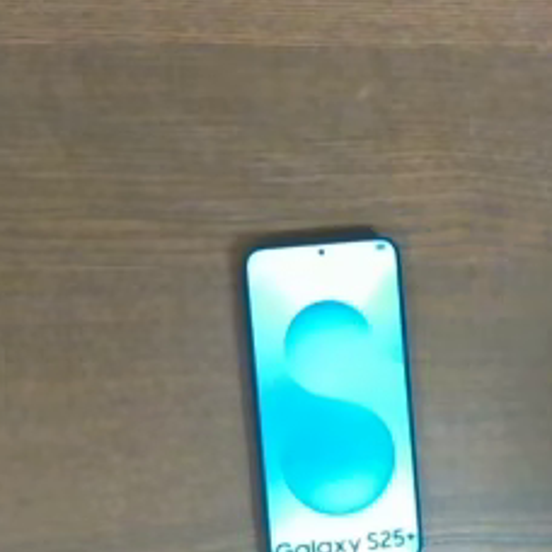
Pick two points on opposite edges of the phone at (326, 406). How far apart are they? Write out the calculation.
True size ~ 7.5 cm
Edges: (256, 412), (411, 400)
Apparent size = sqrt((411 - 256)**2 + (412 - 400)**2) = 155 px
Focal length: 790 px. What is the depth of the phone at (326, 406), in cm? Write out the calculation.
Depth = focal length * true size / apparent size = 790 * 7.5 / 155 = 38.2 cm
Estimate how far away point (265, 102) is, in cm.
38.0
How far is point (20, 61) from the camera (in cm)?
36.5
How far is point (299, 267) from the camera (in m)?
0.372
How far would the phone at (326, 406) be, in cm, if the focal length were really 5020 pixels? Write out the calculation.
Depth = focal length * true size / apparent size = 5020 * 7.5 / 155 = 242.9 cm
